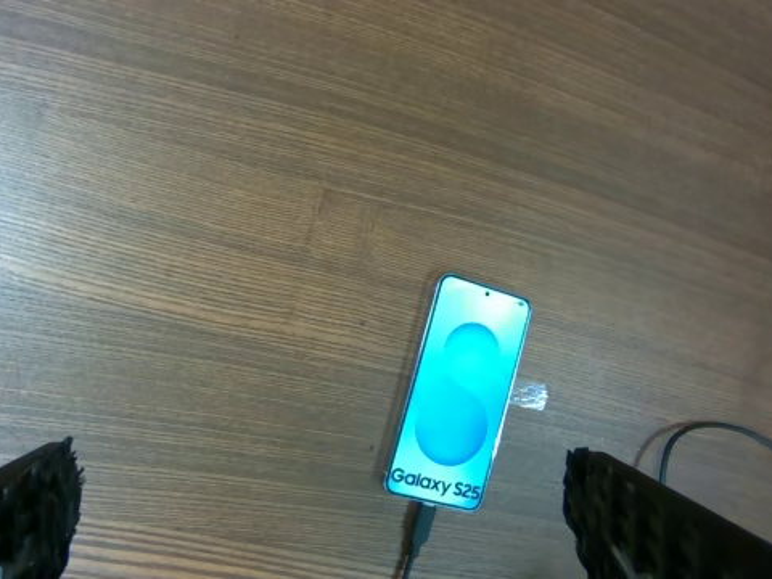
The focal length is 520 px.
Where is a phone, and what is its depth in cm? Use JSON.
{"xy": [480, 316], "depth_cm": 34.5}
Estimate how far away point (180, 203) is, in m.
0.31
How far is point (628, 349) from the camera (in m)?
0.38
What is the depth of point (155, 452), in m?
0.30
